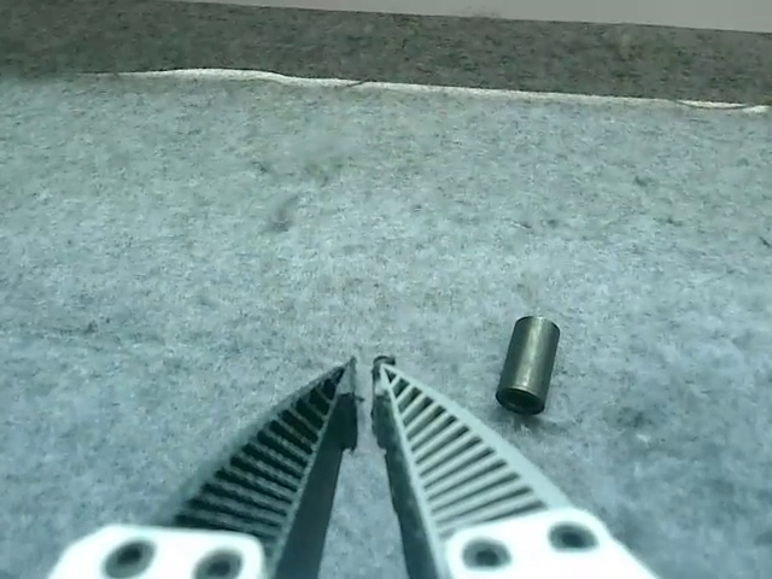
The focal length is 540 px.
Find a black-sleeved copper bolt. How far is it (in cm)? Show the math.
Position in the image: (526, 374)
Endpoints: (517, 413), (541, 317)
Span in the image = sqrt((541 - 517)**2 + (413 - 317)**2) = 99 px
Real span ~ 3.9 cm
Distance = focal length * real span / span in the image = 540 * 3.9 / 99 = 21.3 cm
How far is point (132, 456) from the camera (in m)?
0.193
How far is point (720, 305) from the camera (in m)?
0.235
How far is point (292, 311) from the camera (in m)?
0.232
